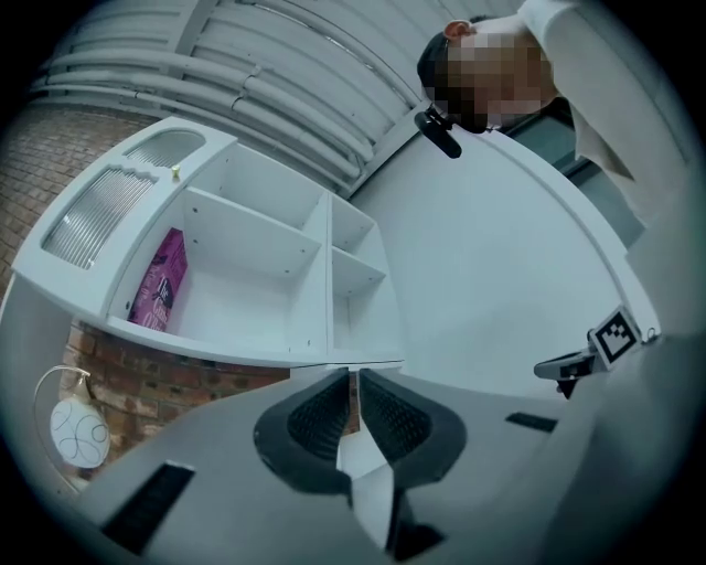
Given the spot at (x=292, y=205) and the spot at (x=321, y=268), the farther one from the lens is the spot at (x=292, y=205).
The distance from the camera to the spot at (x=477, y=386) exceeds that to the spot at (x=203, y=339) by 7.4cm.
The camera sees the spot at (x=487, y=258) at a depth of 49.8cm.
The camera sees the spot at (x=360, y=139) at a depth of 106.9cm.
